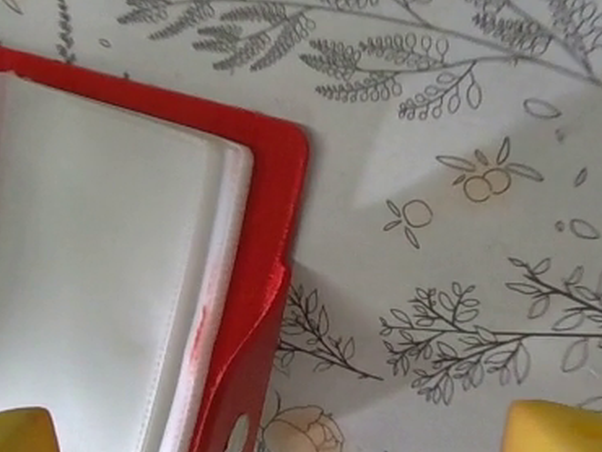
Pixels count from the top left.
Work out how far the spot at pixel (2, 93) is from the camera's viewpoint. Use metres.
~0.161 m
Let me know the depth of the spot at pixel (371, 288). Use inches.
~5.3 in
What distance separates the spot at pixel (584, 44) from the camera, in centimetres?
~11.6 cm
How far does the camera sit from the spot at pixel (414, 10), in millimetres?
~126 mm
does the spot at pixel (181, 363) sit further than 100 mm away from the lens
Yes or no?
Yes
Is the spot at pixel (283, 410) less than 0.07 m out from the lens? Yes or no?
No
